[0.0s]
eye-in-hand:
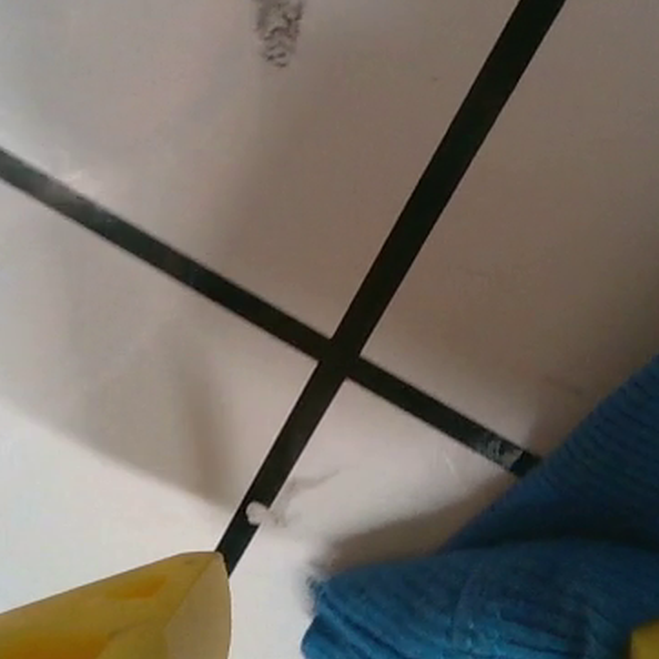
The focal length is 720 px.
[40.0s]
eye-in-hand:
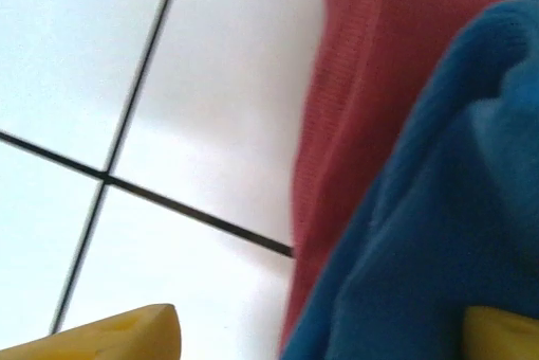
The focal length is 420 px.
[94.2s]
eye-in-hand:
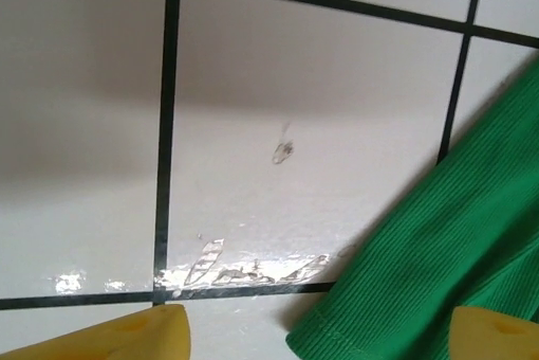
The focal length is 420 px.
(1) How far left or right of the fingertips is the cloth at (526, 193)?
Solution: In the left-right direction, the cloth at (526, 193) is displaced from the claw by 0.086m to the right.
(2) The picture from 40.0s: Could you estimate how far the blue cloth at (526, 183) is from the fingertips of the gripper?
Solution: The blue cloth at (526, 183) sits 0.054m from the gripper's fingertips.
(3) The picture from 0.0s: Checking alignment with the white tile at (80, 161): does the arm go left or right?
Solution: Horizontally, the white tile at (80, 161) is offset from the gripper to the left.
